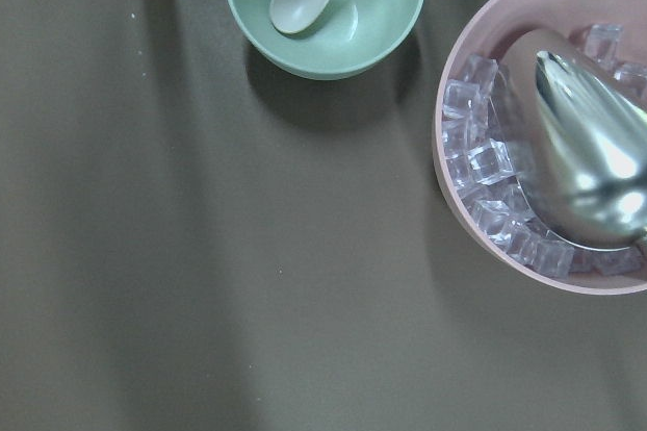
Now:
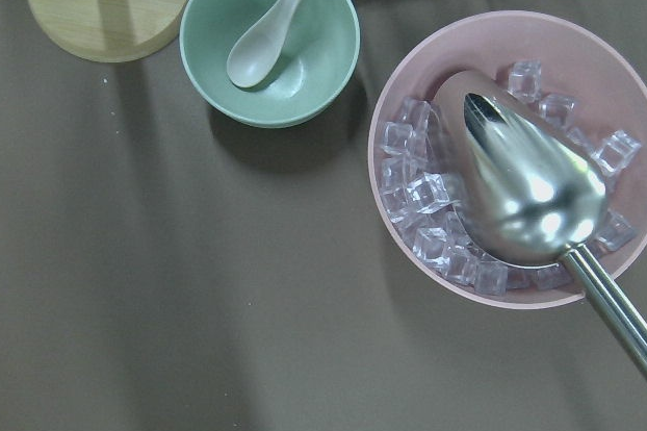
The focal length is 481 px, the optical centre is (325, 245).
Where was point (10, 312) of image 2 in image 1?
[20, 263]
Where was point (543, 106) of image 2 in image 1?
[618, 76]
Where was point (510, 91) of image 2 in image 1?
[587, 55]
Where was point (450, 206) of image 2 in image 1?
[514, 178]
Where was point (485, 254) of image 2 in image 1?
[549, 232]
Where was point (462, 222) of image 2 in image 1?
[526, 196]
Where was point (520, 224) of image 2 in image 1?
[594, 201]
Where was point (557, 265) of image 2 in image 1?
[629, 250]
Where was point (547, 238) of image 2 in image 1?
[624, 219]
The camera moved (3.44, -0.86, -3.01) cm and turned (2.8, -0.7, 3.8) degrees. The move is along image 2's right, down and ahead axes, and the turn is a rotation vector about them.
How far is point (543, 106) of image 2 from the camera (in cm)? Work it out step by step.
Match in image 1: (618, 76)
Lens distortion: small
With the camera's turn undone = (618, 76) rotated by (-2.8, 0.7, -3.8) degrees = (610, 82)
Disparity in x = 610 - 543 = 67 px
Pixels from centre = 610 - 325 = 285 px
Depth = (focal length × move right - pixels from centre × move ahead) / disparity = (481 × 3.44 - 285 × (-3.01)) / 67 = (1654.64 - (-857.85)) / 67 = 2512.49 / 67 = 37.5 cm
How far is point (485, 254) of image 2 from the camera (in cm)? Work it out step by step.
Match in image 1: (549, 232)
Lens distortion: small
With the camera's turn undone = (549, 232) rotated by (-2.8, 0.7, -3.8) degrees = (555, 240)
Disparity in x = 555 - 485 = 70 px
Pixels from centre = 555 - 325 = 230 px
Depth = (focal length × move right - pixels from centre × move ahead) / disparity = (481 × 3.44 - 230 × (-3.01)) / 70 = (1654.64 - (-692.3)) / 70 = 2346.94 / 70 = 33.5 cm
